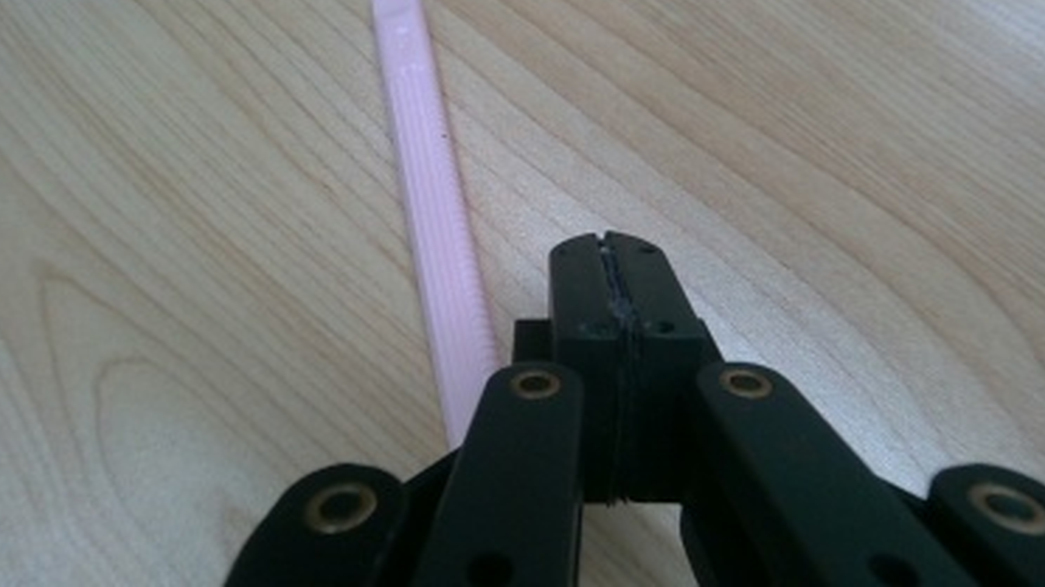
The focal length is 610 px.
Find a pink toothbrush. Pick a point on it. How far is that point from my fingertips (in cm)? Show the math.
Where the fingertips would meet: pixel (597, 285), depth ~ 11.2 cm
Pink toothbrush: pixel (425, 178), depth ~ 13.7 cm
Ahead = object depth - fingertip depth = 13.7 - 11.2 = 2.5 cm
Right of the fingertips ~ -3.7 cm
Down from the fingertips ~ -2.2 cm
Total distance = sqrt(ahead**2 + right**2 + down**2) = sqrt(2.5**2 + (-3.7)**2 + (-2.2)**2) = 5.0 cm
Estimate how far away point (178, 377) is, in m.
0.13
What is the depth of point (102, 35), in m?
0.16
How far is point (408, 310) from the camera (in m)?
0.13
